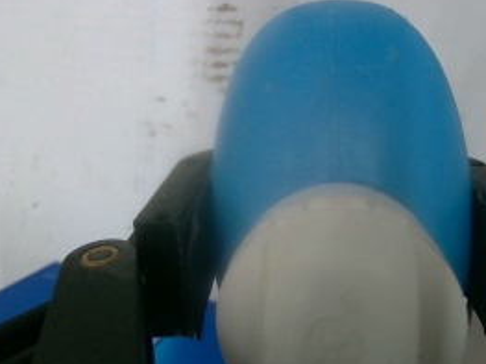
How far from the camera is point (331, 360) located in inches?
2.40

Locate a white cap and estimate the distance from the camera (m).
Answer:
(340, 305), 0.060 m

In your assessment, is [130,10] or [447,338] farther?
[130,10]

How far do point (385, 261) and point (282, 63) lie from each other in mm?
48

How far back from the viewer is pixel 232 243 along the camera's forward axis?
86mm

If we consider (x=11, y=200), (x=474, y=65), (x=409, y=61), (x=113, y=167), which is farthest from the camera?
(x=11, y=200)

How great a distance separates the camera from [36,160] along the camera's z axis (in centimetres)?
40.6

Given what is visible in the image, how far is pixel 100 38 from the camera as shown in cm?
35.9

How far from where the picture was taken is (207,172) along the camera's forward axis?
0.096 m

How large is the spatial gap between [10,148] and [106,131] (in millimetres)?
106

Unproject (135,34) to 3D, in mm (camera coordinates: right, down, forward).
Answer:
(-90, -127, 350)

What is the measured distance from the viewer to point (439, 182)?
78 mm

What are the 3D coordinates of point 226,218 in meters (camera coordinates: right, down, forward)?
(-0.003, 0.008, 0.088)

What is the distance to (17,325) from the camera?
7.4 centimetres

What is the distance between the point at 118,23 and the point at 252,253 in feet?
1.112

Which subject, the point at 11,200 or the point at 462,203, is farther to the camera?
the point at 11,200

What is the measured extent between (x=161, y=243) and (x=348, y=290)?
3.5 cm

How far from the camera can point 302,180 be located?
0.076 m
